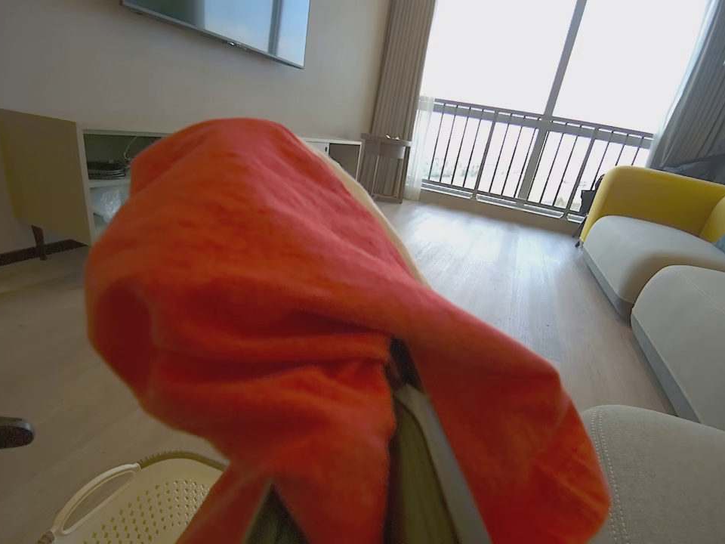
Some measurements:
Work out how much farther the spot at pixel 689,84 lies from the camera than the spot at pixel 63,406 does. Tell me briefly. Around 1.898 m deeper.
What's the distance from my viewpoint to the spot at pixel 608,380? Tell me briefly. About 1.155 m.
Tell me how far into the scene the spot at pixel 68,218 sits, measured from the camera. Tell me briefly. The spot at pixel 68,218 sits about 1.148 m away.
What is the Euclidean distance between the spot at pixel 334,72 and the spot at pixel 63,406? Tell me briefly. roughly 2.655 m
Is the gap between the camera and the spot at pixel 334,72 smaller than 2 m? no
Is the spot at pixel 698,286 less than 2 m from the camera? yes
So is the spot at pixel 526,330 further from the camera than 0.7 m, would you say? yes
